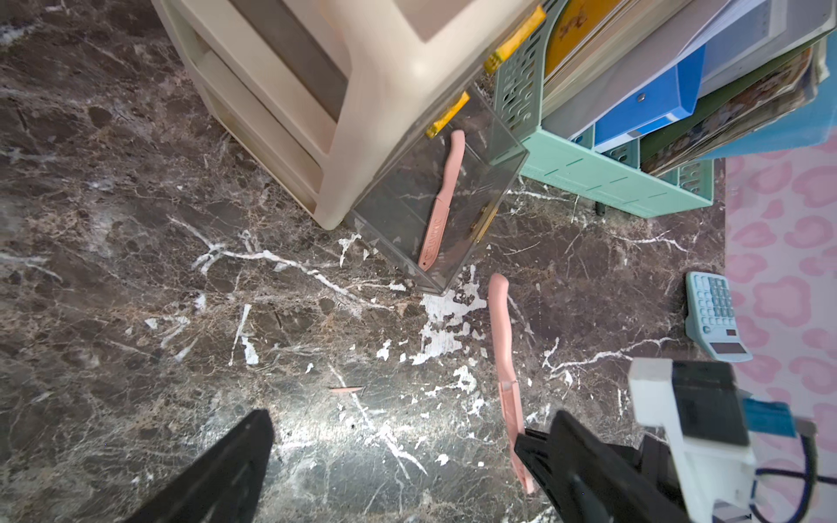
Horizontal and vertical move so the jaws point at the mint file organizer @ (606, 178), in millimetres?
In its own frame, the gripper should go toward the mint file organizer @ (606, 178) by 263 millimeters right and 3 millimeters up.
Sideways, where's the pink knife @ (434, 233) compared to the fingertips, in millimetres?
To line the gripper up with the pink knife @ (434, 233), it needs to move 31 millimeters right.
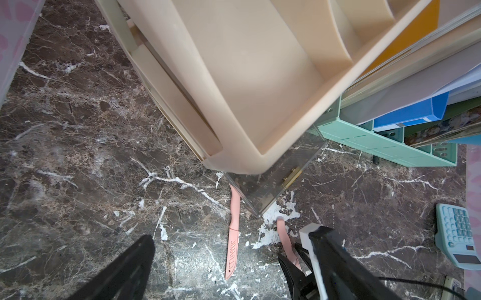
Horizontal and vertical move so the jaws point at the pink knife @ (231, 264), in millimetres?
In its own frame, the gripper should go toward the pink knife @ (231, 264) by 7 millimeters left and 237 millimeters down.
